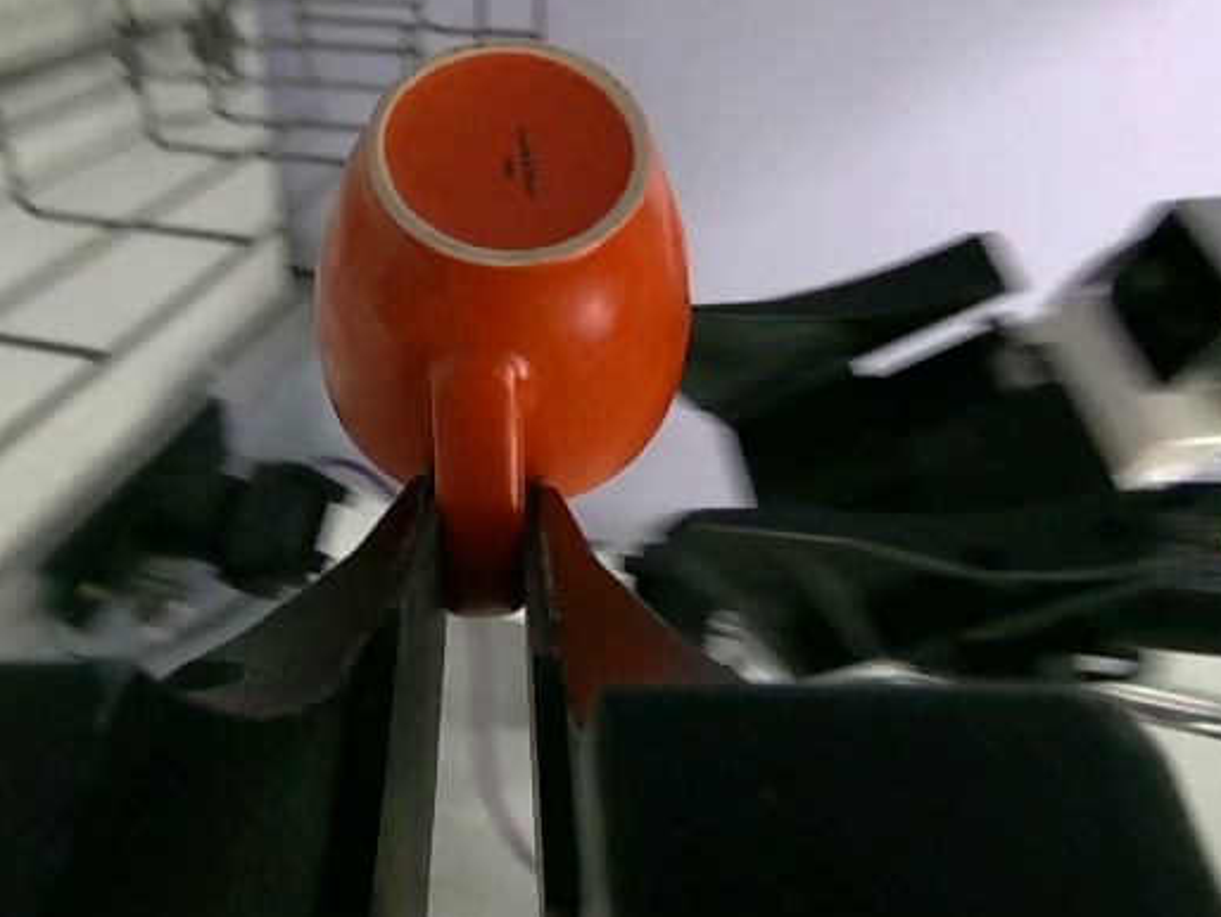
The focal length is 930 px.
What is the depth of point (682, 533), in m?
0.215
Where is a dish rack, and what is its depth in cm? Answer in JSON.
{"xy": [51, 160], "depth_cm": 51.8}
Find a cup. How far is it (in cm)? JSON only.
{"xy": [507, 255], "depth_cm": 11.6}
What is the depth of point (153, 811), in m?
0.040
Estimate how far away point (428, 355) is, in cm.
12.7
